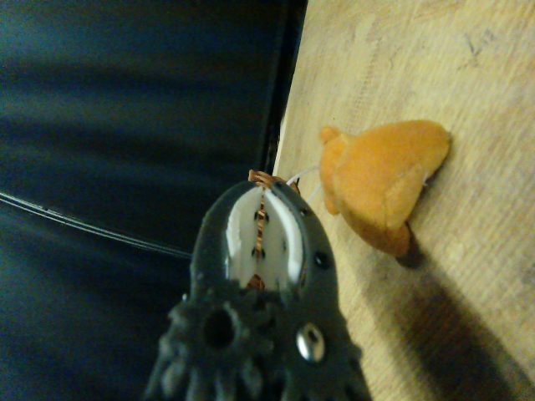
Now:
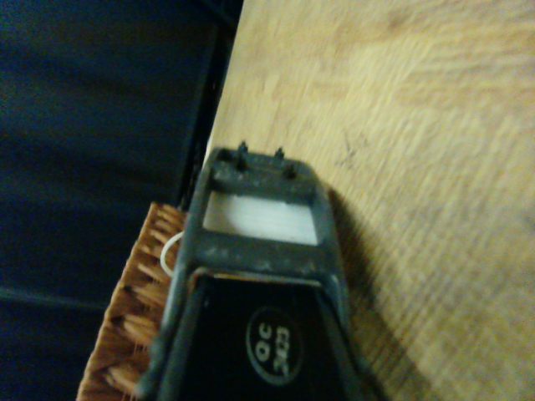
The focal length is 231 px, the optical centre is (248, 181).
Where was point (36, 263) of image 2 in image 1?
[150, 225]
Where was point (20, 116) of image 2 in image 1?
[132, 105]
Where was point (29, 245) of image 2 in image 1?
[145, 210]
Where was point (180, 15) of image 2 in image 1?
out of view
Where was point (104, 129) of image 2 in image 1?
[195, 110]
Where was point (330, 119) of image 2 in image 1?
[447, 32]
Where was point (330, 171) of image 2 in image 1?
[452, 78]
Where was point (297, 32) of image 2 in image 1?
out of view
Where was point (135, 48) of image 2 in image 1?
[215, 31]
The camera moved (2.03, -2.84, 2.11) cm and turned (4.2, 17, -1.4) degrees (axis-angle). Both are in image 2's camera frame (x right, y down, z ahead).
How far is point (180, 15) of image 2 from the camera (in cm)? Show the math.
Match in image 1: out of view, so can't triangulate
Depth ~ 53.6 cm
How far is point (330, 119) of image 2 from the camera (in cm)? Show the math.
Match in image 1: (447, 32)
Lens distortion: too large to triangulate
Depth ~ 9.9 cm
